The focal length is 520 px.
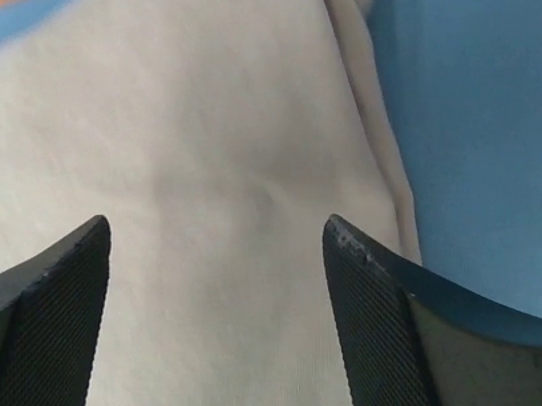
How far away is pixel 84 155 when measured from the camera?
19.0 cm

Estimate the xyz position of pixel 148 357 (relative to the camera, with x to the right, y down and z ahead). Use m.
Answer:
(-0.046, 0.057, 0.192)

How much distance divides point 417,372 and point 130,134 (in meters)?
0.130

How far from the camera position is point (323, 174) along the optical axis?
163 millimetres

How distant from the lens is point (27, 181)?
0.671 ft

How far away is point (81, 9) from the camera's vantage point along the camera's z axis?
17.8 centimetres

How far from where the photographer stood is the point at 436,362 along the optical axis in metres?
0.078

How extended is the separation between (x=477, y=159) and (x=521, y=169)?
0.039 feet

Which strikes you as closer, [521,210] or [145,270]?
[521,210]

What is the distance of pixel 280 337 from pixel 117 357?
0.065 m

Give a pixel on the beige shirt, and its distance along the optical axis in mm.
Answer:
(161, 175), 180 mm

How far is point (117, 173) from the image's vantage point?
0.613ft

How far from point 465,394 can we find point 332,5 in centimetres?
12.3

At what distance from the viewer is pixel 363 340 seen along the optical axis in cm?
11.7

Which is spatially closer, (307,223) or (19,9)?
(307,223)

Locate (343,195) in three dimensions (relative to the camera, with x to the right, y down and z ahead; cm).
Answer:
(2.2, -0.3, 16.5)

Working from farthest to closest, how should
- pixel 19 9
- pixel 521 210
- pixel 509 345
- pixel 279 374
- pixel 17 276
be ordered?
pixel 19 9 > pixel 279 374 > pixel 521 210 > pixel 17 276 > pixel 509 345

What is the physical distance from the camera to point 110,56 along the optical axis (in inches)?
6.95
